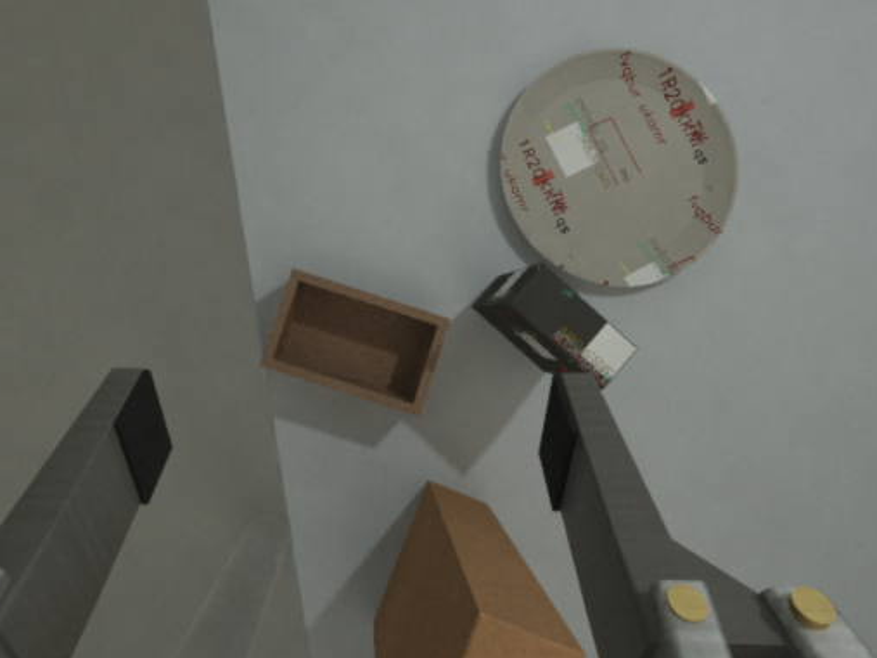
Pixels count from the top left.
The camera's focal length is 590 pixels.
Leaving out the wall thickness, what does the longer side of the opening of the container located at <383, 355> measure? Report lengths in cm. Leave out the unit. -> 7.8
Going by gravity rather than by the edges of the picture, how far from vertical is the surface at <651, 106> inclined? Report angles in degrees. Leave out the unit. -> 90
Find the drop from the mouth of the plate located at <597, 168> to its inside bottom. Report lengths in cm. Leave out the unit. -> 0.9
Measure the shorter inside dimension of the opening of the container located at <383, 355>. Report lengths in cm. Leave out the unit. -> 4.4
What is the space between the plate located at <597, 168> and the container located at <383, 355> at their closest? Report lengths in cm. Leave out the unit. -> 6.8
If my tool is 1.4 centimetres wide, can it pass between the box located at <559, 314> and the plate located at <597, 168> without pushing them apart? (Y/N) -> Y
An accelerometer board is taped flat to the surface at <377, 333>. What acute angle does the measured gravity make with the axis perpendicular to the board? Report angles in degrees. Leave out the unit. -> 0
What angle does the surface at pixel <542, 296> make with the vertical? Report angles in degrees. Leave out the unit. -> 90
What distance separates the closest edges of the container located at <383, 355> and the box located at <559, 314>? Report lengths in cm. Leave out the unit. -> 1.9
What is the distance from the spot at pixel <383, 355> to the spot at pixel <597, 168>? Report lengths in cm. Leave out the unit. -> 17.3
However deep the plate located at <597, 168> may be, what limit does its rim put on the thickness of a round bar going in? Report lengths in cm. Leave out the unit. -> 14.0
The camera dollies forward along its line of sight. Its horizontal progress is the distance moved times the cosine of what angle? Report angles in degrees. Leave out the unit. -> 83
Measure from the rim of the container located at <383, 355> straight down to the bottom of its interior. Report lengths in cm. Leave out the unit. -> 3.3
